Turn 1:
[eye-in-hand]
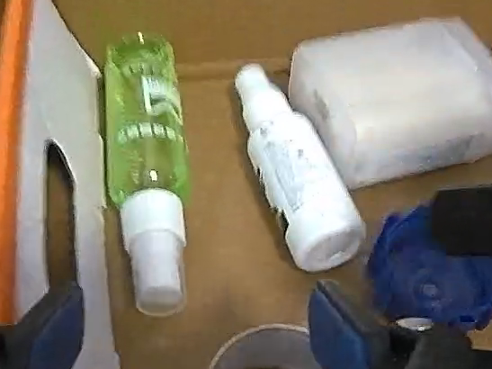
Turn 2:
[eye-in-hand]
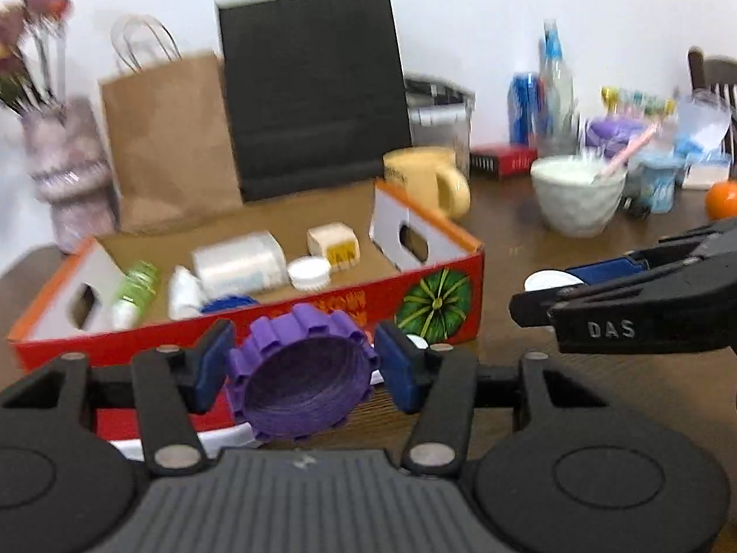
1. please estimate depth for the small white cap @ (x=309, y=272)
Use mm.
417
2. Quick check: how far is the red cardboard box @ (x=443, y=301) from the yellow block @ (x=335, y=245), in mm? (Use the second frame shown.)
175
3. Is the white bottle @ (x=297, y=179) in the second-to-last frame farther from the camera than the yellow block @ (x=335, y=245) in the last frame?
Nope.
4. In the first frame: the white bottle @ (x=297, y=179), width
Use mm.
29
